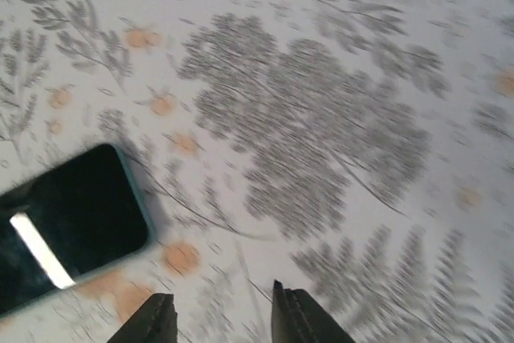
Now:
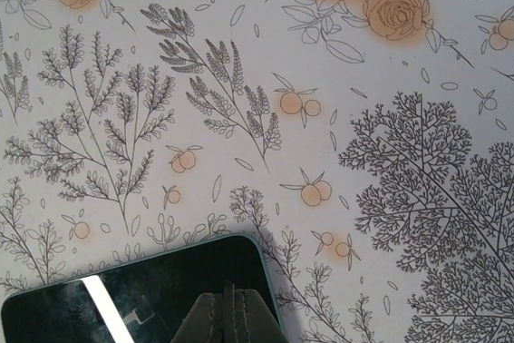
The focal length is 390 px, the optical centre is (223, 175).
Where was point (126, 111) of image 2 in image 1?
[12, 67]
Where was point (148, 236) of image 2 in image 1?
[38, 163]
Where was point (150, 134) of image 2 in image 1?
[33, 82]
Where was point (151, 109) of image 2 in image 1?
[32, 62]
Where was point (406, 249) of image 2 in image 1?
[237, 135]
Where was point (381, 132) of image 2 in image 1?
[207, 48]
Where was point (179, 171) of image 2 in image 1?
[57, 107]
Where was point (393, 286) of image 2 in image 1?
[232, 166]
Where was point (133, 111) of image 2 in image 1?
[18, 66]
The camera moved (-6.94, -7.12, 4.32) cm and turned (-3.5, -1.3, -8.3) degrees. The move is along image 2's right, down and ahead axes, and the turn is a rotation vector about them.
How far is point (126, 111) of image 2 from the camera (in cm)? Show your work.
Same point in image 1: (12, 67)
Lens distortion: small
Corrected for the turn = (12, 67) rotated by (3.5, 1.3, 8.3) degrees = (39, 13)
Disparity in y = 13 - 111 = -98 px
Pixels from centre = 13 - 175 = -162 px
Depth = (focal length · move down - pixels from centre · move ahead) / disparity = (390 · (-7.12) - (-162) · 4.32) / (-98) = (-2776.8 - (-699.84)) / (-98) = -2076.96 / (-98) = 21.2 cm
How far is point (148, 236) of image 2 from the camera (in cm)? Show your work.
Same point in image 1: (38, 163)
Lens distortion: small
Corrected for the turn = (38, 163) rotated by (3.5, 1.3, 8.3) degrees = (53, 114)
Disparity in y = 114 - 236 = -122 px
Pixels from centre = 114 - 175 = -61 px
Depth = (focal length · move down - pixels from centre · move ahead) / disparity = (390 · (-7.12) - (-61) · 4.32) / (-122) = (-2776.8 - (-263.52)) / (-122) = -2513.28 / (-122) = 20.6 cm
